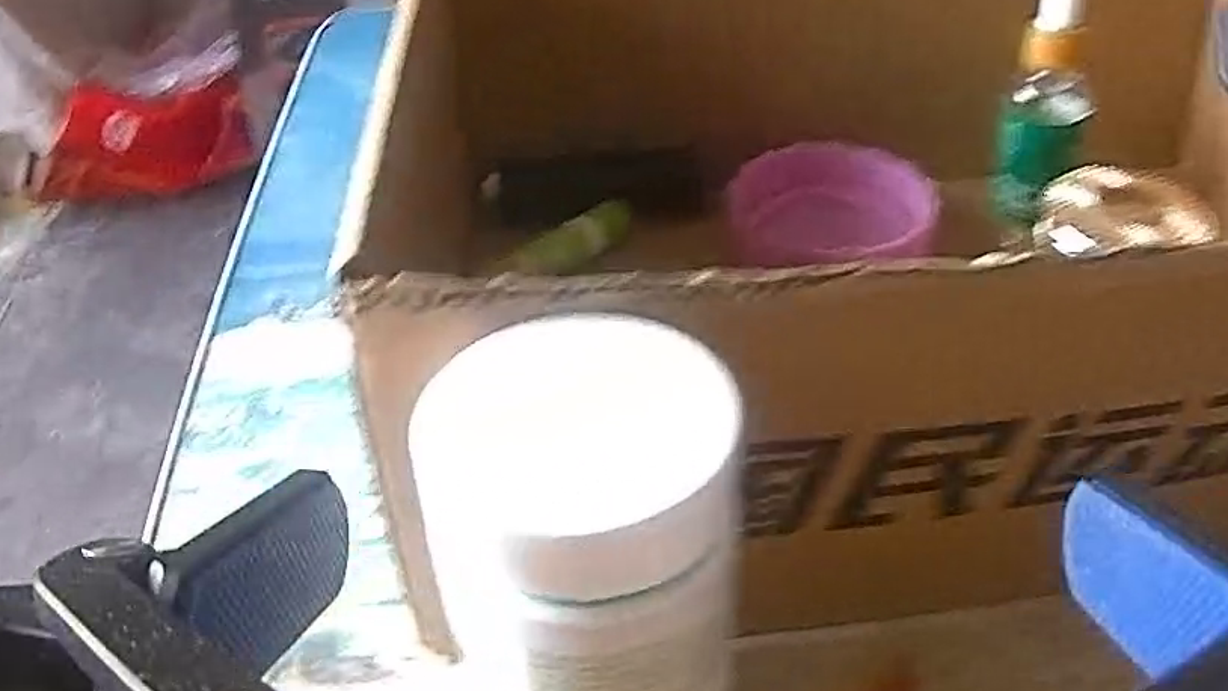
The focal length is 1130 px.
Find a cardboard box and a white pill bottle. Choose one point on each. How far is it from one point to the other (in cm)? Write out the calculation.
Cardboard box: pixel (927, 412), depth ≈ 23.3 cm
White pill bottle: pixel (575, 445), depth ≈ 18.0 cm
Offset across the image ≈ 6.8 cm
Depth offset = 23.3 - 18.0 = 5.3 cm
Straight-line distance = sqrt(offset across the image^2 + depth offset^2) = sqrt(6.8^2 + 5.3^2) = 8.6 cm
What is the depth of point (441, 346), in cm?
20.8
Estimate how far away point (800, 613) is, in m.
0.27
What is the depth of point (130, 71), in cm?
127.4
